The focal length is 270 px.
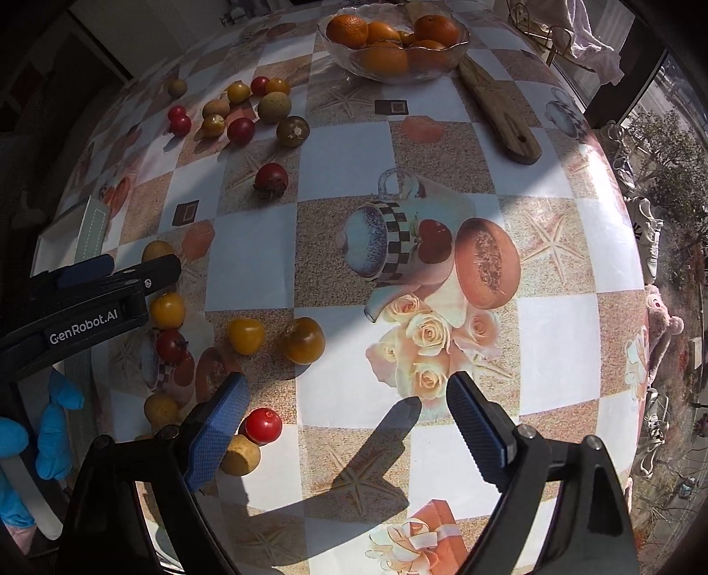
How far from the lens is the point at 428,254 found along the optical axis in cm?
14.4

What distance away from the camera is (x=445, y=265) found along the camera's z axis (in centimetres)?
14.2

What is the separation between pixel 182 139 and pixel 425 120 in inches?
8.96

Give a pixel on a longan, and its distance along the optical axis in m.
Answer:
(240, 454), 0.126 m

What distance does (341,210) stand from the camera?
0.513 ft

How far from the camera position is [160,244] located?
16.0 centimetres

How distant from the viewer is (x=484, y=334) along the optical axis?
0.435 feet

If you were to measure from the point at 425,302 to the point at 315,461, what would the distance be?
0.11 metres

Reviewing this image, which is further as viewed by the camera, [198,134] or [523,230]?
[198,134]

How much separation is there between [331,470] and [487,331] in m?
0.12

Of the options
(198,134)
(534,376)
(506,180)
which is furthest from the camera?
(198,134)

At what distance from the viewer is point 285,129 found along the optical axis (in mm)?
154

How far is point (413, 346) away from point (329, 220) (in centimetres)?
8.7

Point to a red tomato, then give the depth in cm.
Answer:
(263, 426), 13.3 cm

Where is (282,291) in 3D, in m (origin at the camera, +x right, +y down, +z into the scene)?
(-0.038, -0.006, 0.154)

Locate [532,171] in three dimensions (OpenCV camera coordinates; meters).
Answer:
(0.129, -0.091, 0.141)

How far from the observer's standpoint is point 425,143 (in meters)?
0.16

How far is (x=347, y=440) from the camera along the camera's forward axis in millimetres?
135
